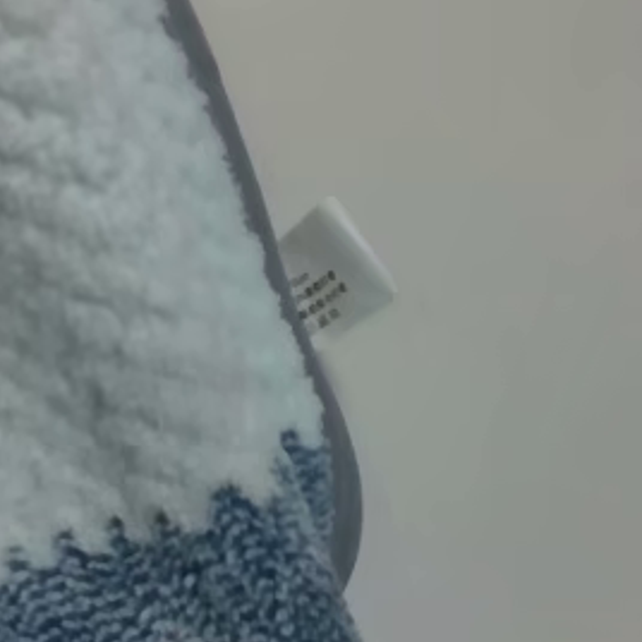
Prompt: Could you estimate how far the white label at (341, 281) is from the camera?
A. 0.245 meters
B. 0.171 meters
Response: A.

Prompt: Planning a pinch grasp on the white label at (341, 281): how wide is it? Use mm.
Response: 15 millimeters

